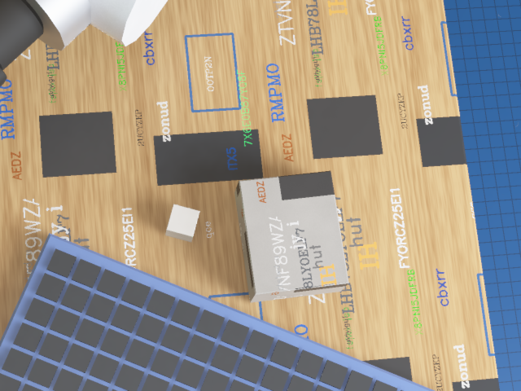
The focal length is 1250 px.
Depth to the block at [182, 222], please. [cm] 90.3
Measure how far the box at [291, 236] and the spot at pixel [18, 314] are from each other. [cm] 20.0
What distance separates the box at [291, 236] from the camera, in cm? 89.3
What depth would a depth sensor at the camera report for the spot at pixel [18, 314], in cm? 88.0
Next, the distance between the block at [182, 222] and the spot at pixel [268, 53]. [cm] 15.5
